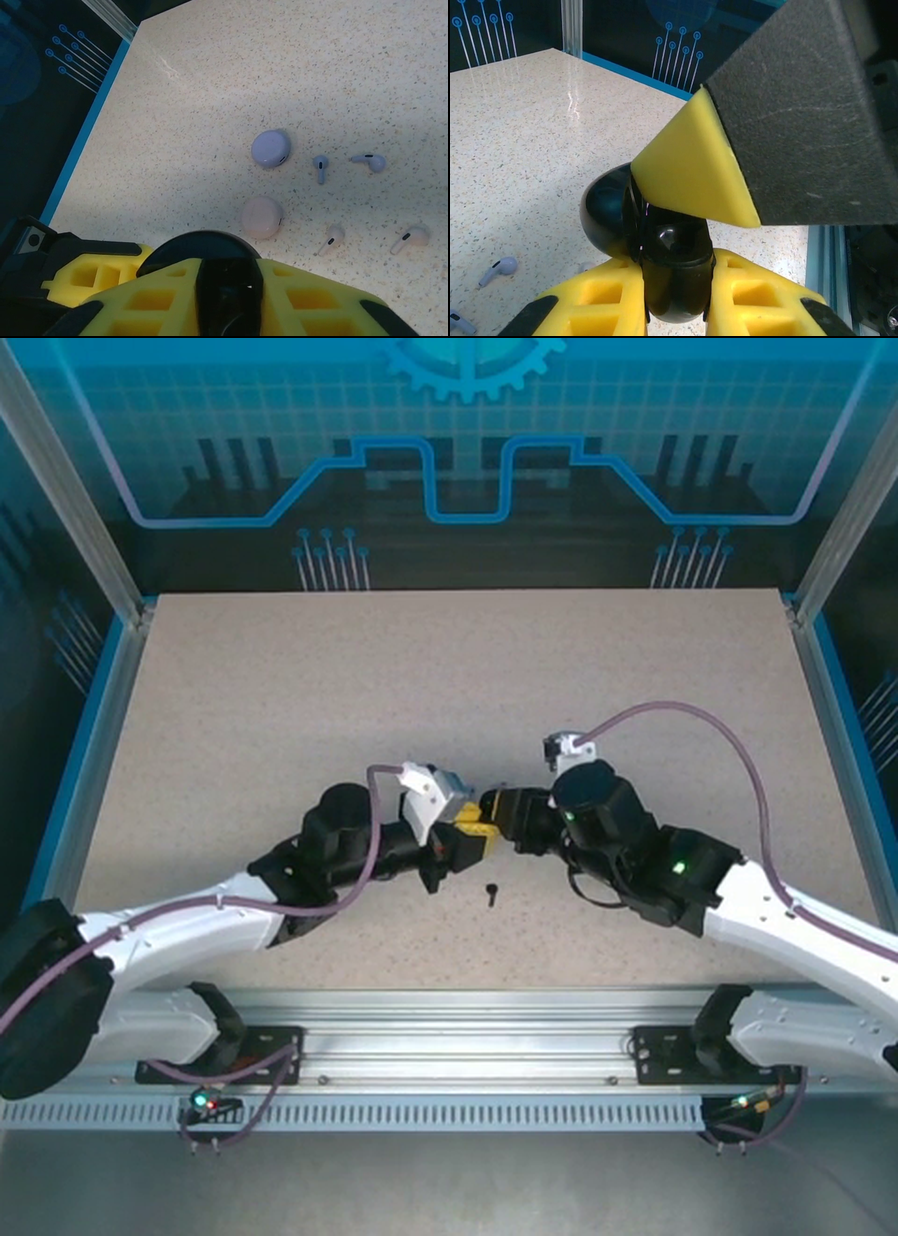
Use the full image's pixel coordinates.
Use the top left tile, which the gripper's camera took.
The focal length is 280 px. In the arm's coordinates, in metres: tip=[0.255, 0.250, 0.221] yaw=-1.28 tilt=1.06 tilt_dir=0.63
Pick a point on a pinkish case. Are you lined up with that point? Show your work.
Pinkish case: pixel (263, 218)
Where the gripper would land, going straight down: (229, 272)
Offset right in the image: about -0.067 m, ignoring height (the point only appears right of the landing spot because of the viewpoint)
Offset up in the image: about 0.088 m
Image right, in the arm's axes = (cos(yaw), sin(yaw)) = (cos(-1.28), sin(-1.28)) = (0.287, -0.958)
Image up, in the arm's axes = (-sin(yaw), cos(yaw)) = (0.958, 0.287)
Move = offset right * image right + offset up * image up = -0.067 * (0.287, -0.958) + 0.088 * (0.958, 0.287) = (0.065, 0.089) m
Goal = tip + move = (0.255, 0.250) + (0.065, 0.089) = (0.320, 0.339) m
Length of the move = sqrt(0.065^2 + 0.089^2) = 0.110 m
Lined up (within 0.02 m)? 0.110 >= 0.02, so no
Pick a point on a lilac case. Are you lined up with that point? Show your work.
Lilac case: pixel (270, 148)
Where the gripper would land, going straight down: (229, 272)
Offset right in the image: about -0.047 m, ignoring height (the point only appears right of the landing spot because of the viewpoint)
Offset up in the image: about 0.173 m
Image right, in the arm's axes = (cos(yaw), sin(yaw)) = (cos(-1.28), sin(-1.28)) = (0.287, -0.958)
Image up, in the arm's axes = (-sin(yaw), cos(yaw)) = (0.958, 0.287)
Move = offset right * image right + offset up * image up = -0.047 * (0.287, -0.958) + 0.173 * (0.958, 0.287) = (0.152, 0.095) m
Goal = tip + move = (0.255, 0.250) + (0.152, 0.095) = (0.407, 0.345) m
Length of the move = sqrt(0.152^2 + 0.095^2) = 0.179 m
Lined up (within 0.02 m)? 0.179 >= 0.02, so no
